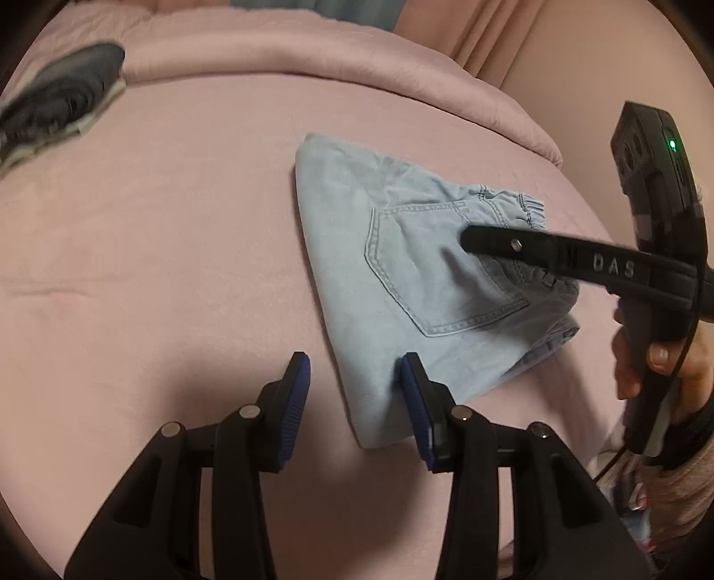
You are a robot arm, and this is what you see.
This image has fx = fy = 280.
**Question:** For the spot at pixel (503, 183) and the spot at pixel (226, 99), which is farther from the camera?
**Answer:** Looks like the spot at pixel (503, 183).

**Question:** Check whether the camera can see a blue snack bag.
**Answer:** no

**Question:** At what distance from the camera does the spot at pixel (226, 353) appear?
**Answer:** Its depth is about 11.9 cm.

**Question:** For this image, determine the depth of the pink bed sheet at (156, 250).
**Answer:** Close to 13.5 cm.

